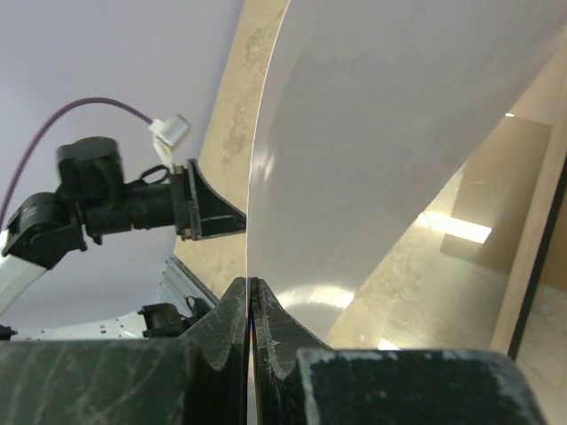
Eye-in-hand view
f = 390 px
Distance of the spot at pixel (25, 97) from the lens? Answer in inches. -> 27 inches.
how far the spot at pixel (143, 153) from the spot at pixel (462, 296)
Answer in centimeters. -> 70 centimeters.
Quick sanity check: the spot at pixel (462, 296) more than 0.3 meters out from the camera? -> Yes.
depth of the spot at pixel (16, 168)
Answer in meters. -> 0.71 meters.
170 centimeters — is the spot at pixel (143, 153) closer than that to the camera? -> Yes.
